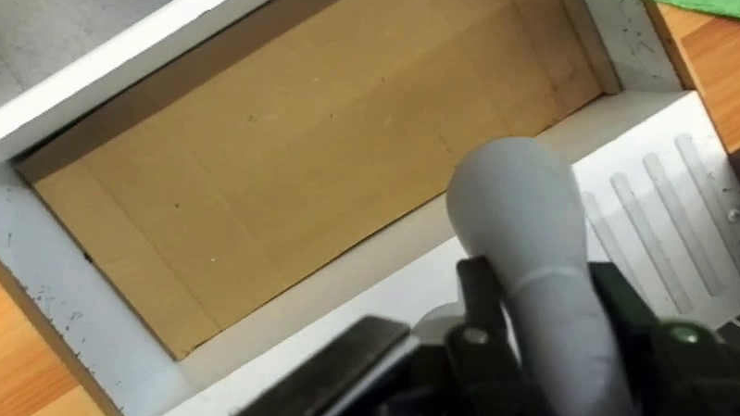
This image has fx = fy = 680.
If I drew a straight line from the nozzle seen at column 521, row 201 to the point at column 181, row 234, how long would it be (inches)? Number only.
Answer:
12.1
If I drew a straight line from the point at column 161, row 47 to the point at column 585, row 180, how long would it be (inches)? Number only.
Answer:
8.6
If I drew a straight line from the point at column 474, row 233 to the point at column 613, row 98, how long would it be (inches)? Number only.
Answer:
10.2
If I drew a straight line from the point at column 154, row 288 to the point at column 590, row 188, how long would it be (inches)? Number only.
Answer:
10.8
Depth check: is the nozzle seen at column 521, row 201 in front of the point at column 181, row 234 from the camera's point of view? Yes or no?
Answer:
yes
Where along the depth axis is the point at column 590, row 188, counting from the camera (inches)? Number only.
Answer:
12.8
